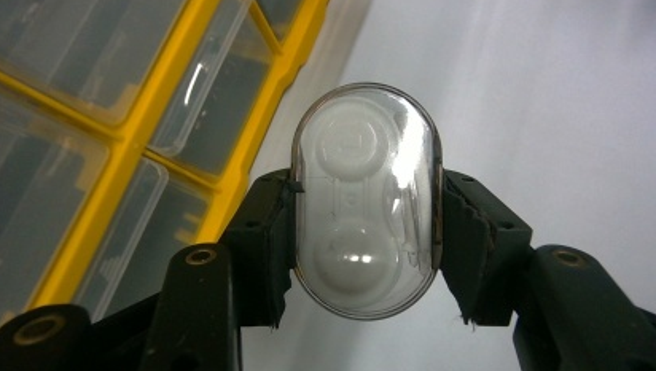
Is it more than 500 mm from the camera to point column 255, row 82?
no
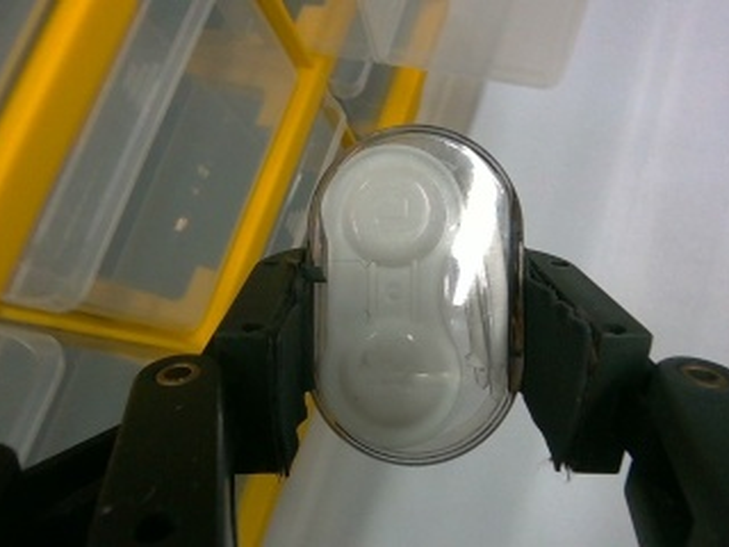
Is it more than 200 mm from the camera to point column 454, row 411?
no
